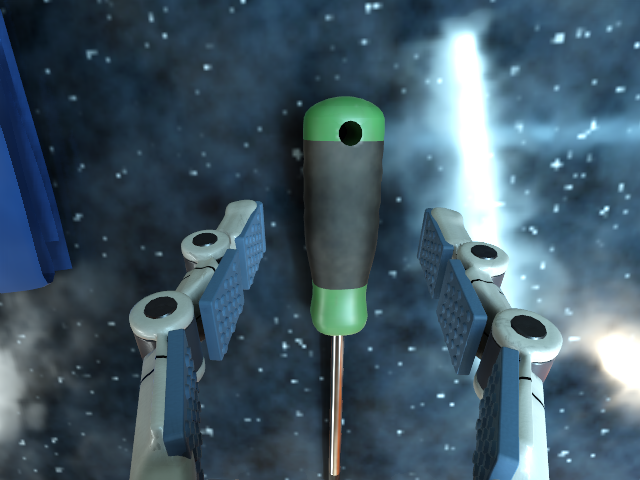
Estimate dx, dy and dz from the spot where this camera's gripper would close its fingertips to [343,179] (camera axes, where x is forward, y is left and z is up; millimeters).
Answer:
(7, -1, 27)

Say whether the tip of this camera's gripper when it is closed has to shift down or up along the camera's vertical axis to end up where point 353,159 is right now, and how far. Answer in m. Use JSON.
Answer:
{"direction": "up", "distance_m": 0.034}

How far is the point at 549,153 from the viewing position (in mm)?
170

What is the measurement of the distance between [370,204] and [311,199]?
2.4cm

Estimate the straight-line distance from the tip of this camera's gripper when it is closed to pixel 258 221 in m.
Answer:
0.033

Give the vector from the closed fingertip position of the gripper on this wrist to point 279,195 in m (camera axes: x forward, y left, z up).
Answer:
(0.041, 0.027, 0.025)

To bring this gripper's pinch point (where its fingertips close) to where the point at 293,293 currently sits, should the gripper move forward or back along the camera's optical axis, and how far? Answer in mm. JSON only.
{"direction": "forward", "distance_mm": 52}

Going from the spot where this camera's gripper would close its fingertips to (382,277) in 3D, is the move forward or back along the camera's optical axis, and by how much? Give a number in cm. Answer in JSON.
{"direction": "forward", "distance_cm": 4.7}

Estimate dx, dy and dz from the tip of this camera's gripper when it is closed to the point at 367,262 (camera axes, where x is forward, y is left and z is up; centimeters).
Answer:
(2.2, -1.2, -0.6)

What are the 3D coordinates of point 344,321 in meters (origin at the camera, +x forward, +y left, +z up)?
(0.168, -0.011, -0.036)

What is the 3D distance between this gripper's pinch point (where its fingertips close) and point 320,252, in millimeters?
19

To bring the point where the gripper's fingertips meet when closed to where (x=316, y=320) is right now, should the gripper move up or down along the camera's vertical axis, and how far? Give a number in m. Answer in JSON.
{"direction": "down", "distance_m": 0.032}

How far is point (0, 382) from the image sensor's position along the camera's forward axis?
21.4 centimetres

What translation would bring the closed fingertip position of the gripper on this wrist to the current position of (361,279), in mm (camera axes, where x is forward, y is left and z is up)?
(25, -10, -13)

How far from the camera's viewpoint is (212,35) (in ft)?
0.546

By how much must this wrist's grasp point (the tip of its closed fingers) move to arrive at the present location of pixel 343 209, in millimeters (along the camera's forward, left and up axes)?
(11, -1, 16)

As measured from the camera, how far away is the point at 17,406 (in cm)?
21.7

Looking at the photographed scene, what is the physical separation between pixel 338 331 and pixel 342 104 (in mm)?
94

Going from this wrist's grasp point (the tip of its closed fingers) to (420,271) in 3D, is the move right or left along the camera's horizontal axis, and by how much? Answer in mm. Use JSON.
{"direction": "right", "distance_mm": 41}
